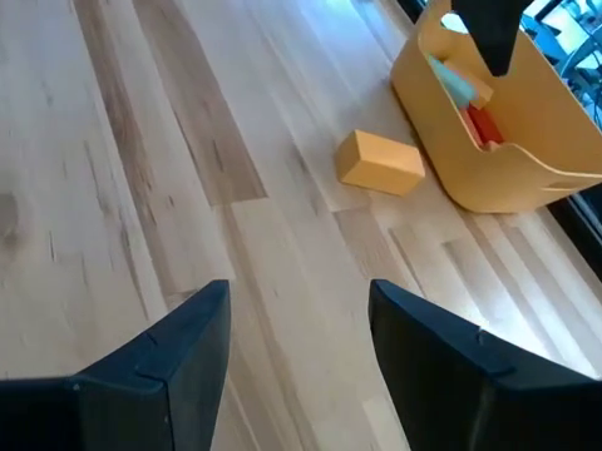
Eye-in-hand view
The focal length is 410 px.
What side-to-side motion aligns the claw with the orange block located at [379, 163]? Answer: right 7.1 cm
Which way must you shift to be aligned with the yellow bin located at [518, 182]: left or right? Answer: right
What forward advance puts the fingertips level with the yellow bin located at [518, 182]? Answer: ~20.6 cm
How far is the orange block located at [379, 163] beyond where the jaws currently end, along the gripper axis? Answer: ~19.6 cm
